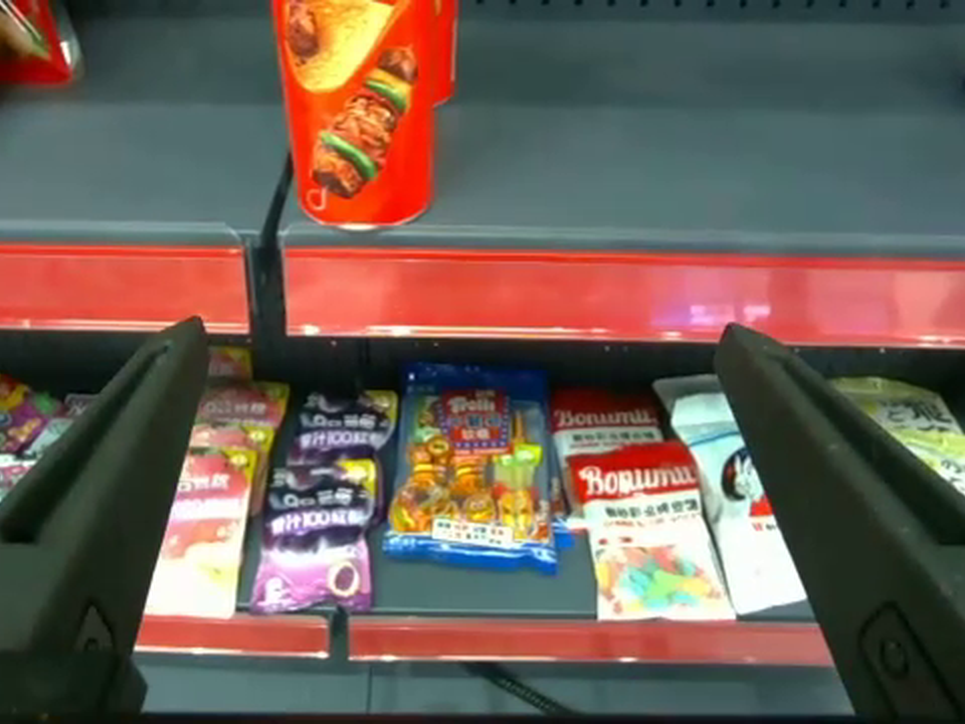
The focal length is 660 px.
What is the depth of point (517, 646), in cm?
59.6
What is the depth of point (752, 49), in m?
0.459
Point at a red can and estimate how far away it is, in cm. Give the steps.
Location: (364, 111)
Opposite edges: (288, 114), (433, 114)
Size in the image = 433 - 288 = 145 px
Actual size: about 6.0 cm
Distance from the camera = focal length * actual size / size in the image = 660 * 6.0 / 145 = 27.3 cm
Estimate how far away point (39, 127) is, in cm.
37.3
